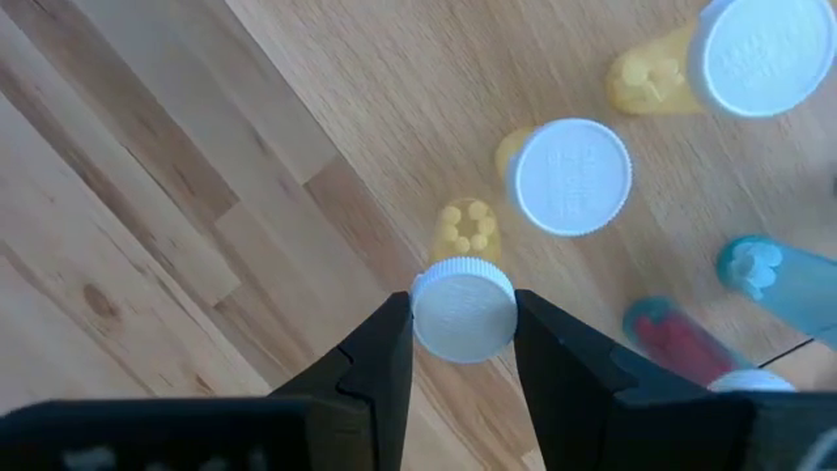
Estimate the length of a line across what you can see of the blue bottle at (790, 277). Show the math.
Real span ≈ 2.2 cm
Edges: (772, 312), (804, 251)
Apparent span = √((804 - 772)² + (312 - 251)²) = 69 px
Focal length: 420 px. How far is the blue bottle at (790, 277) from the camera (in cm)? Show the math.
Depth = focal length × real span / apparent span = 420 × 2.2 / 69 = 13.4 cm
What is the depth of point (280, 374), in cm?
34.6
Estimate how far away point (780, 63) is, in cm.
8.6
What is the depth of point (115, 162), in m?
0.307
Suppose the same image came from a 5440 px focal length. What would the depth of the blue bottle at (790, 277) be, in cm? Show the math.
Depth = focal length × real span / apparent span = 5440 × 2.2 / 69 = 173.4 cm
